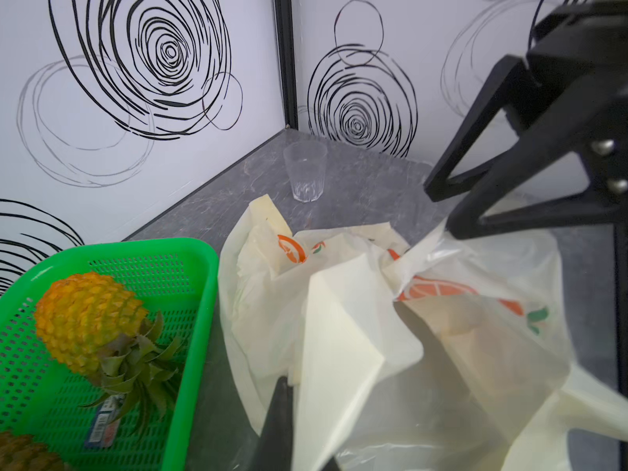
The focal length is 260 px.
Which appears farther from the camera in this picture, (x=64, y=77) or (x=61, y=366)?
(x=64, y=77)

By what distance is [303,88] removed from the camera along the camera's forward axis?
75.1 cm

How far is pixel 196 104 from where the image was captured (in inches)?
22.13

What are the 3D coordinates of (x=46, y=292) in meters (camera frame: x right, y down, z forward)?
(-0.326, 0.065, 0.291)

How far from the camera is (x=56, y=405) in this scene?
0.289 meters

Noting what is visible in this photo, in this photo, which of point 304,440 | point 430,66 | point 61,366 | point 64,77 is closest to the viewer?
point 304,440

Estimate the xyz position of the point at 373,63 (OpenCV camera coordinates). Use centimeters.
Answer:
(13.0, -36.5, 61.7)

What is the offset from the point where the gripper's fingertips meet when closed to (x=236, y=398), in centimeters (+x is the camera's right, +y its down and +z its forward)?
(-8.5, 13.0, 21.0)

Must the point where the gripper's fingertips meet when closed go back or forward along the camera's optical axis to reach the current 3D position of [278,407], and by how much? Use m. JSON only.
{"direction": "back", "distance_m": 0.020}

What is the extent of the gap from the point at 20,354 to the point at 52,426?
89 millimetres

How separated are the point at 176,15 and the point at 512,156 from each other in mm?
600

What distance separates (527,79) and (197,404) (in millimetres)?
395

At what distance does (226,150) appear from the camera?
665 mm

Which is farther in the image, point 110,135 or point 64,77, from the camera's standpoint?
point 110,135

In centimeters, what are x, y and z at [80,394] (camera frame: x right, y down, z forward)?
(-29.0, 18.5, 29.9)

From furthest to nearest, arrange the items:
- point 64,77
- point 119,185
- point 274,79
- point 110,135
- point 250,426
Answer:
1. point 274,79
2. point 119,185
3. point 110,135
4. point 64,77
5. point 250,426

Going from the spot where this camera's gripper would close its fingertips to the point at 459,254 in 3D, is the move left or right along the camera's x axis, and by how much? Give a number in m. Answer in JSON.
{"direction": "right", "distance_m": 0.091}

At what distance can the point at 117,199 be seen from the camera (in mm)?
485

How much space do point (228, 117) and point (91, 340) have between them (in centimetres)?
53.5

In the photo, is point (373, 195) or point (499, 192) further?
point (373, 195)

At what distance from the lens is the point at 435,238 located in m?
0.154

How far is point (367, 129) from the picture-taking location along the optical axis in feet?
2.346

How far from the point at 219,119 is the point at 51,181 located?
35.3 centimetres

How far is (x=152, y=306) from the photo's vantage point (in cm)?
37.3

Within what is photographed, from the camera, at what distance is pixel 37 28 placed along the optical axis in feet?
1.089

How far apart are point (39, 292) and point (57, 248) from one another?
16.2 centimetres

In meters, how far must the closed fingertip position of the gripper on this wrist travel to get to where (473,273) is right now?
0.126
